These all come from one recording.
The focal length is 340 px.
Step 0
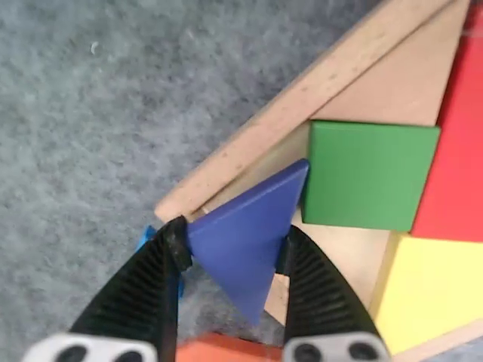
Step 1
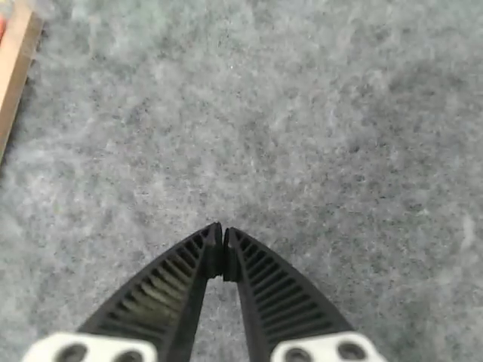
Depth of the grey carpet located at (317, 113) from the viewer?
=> Around 0.150 meters
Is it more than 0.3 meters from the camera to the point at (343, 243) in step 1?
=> No
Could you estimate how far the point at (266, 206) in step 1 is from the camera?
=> Around 0.143 meters
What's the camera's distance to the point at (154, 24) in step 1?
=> Around 0.157 meters
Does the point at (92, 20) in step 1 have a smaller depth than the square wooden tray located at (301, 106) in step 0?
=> No
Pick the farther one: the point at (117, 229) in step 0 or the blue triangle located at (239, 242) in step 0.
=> The point at (117, 229) in step 0
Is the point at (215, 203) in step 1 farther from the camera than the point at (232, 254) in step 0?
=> Yes
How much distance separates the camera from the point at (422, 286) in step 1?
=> Around 0.138 meters
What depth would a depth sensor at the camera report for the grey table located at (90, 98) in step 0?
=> Around 0.113 meters
